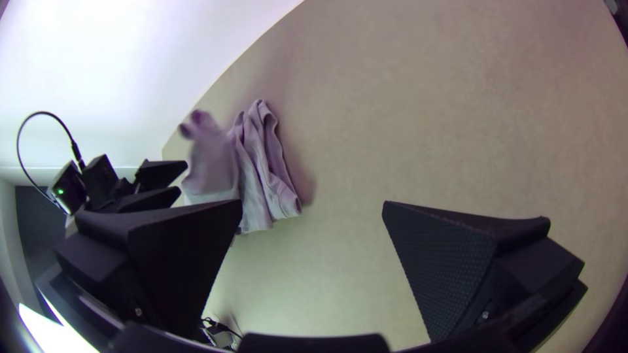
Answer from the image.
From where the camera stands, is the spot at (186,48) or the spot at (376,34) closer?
the spot at (376,34)

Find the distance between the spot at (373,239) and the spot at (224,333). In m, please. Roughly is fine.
roughly 0.61 metres

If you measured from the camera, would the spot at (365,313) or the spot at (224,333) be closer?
the spot at (365,313)

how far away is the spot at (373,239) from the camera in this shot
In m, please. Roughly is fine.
roughly 0.22 metres

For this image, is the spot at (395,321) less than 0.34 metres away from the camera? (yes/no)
yes

